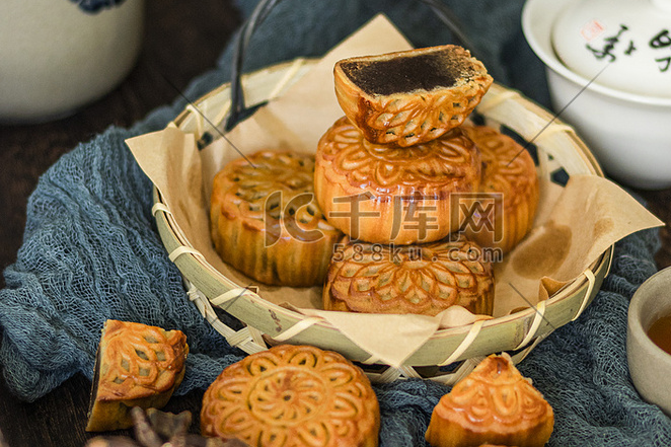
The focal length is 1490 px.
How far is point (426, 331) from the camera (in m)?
0.49
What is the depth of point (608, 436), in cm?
51.9
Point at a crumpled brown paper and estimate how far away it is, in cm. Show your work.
Pixel: (301, 129)
Opposite edges: (127, 141), (654, 226)
Span in pixels = sqrt((654 - 127)**2 + (226 - 141)**2) = 534 px
True span ~ 20.6 cm
Depth = focal length * true span / span in pixels = 1490 * 20.6 / 534 = 57.5 cm
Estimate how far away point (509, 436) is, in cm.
49.5
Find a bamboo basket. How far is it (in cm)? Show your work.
Pixel: (303, 328)
Opposite edges: (177, 126), (595, 292)
Span in pixels = sqrt((595 - 177)**2 + (292 - 126)**2) = 450 px
True span ~ 16.0 cm
Depth = focal length * true span / span in pixels = 1490 * 16.0 / 450 = 53.0 cm
